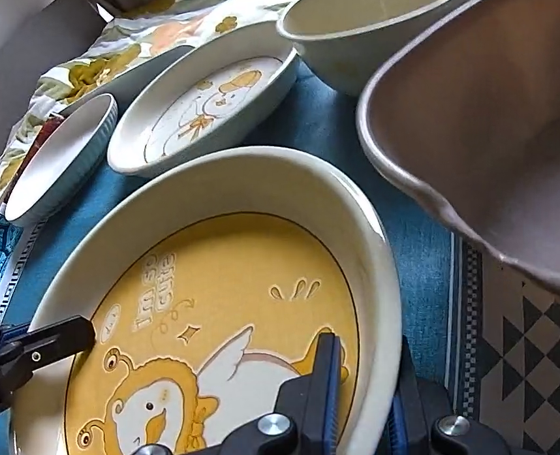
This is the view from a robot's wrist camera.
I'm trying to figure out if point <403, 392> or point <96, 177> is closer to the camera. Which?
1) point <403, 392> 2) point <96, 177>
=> 1
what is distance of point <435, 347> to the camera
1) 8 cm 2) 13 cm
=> 2
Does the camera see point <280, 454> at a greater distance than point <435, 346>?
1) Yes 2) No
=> 2
